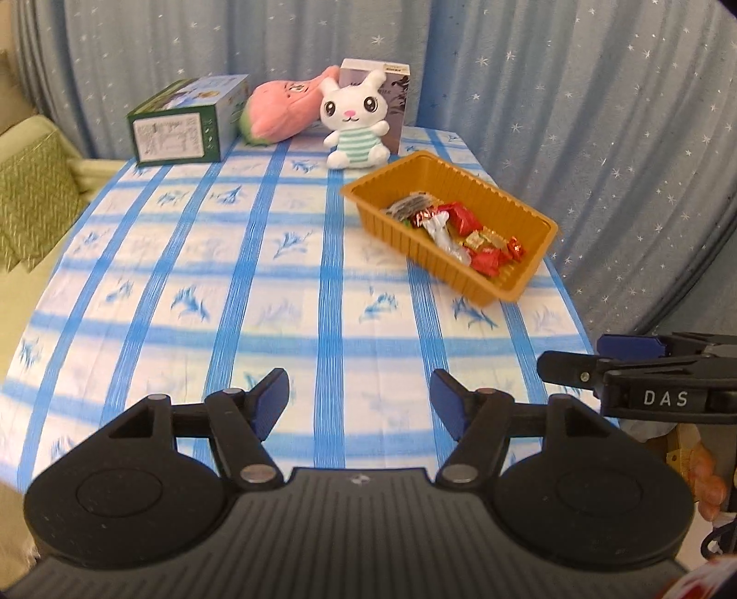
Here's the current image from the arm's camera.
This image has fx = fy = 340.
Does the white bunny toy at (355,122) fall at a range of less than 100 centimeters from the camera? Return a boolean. True
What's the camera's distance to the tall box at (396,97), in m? 0.595 meters.
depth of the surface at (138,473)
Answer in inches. 2.0 inches.
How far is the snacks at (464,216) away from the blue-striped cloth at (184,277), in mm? 417 millimeters.
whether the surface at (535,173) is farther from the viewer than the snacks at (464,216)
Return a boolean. True
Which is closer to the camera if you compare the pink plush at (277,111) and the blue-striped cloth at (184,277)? The blue-striped cloth.
